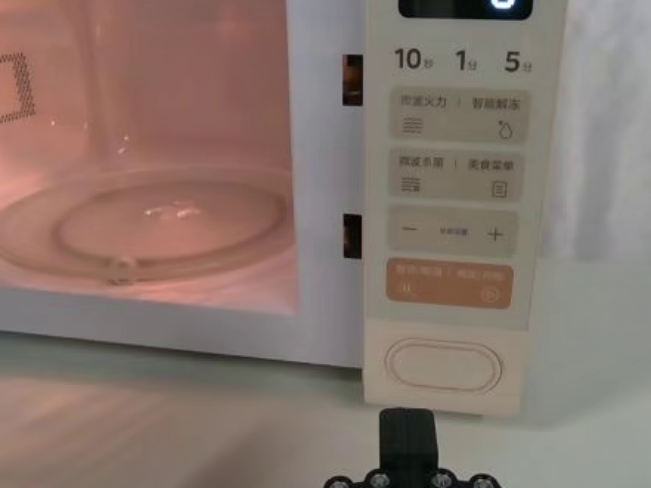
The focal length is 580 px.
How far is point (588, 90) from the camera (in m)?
0.545
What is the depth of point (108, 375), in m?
0.345
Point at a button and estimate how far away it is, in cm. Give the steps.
Pixel: (418, 363)
Endpoints: (385, 361), (500, 370)
Size in the image = sqrt((500 - 385)^2 + (370 - 361)^2) = 115 px
Physical size: about 5.8 cm
Distance = focal length * physical size / size in the image = 580 * 5.8 / 115 = 29.3 cm
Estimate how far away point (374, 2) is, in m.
0.234
